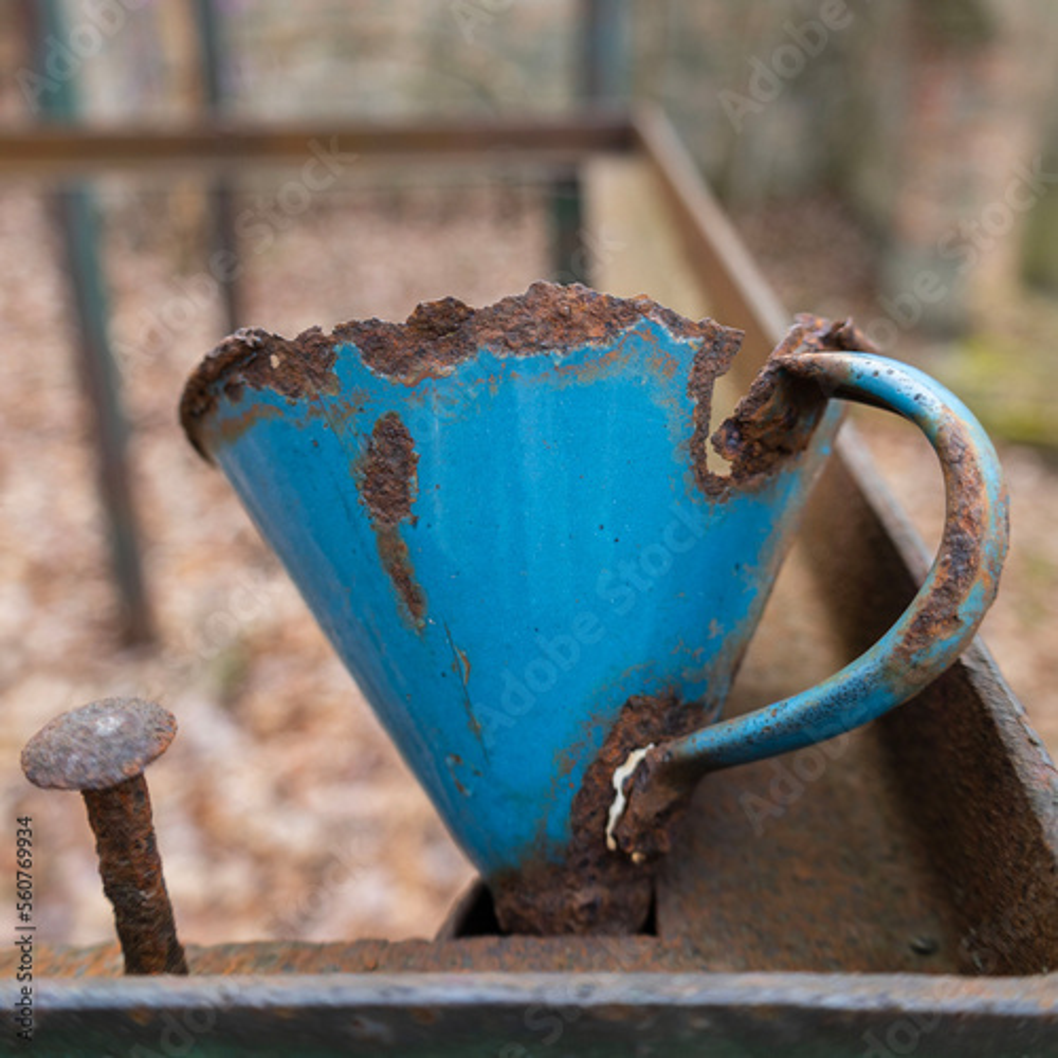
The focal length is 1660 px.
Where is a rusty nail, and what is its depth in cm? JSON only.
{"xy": [117, 815], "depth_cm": 26.4}
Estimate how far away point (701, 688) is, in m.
0.30
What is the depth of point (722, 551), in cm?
28.8
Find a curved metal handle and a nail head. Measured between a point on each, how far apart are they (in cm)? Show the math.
Curved metal handle: at (896, 650), depth ≈ 25.3 cm
Nail head: at (98, 745), depth ≈ 25.8 cm
Offset in the image plane ≈ 12.4 cm
Depth offset = 25.8 − 25.3 = 0.5 cm
Straight-line distance = √(offset in the image plane² + depth offset²) = √(12.4² + 0.5²) = 12.4 cm
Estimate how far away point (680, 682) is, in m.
0.29
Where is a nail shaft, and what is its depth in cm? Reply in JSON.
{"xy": [134, 877], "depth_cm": 27.0}
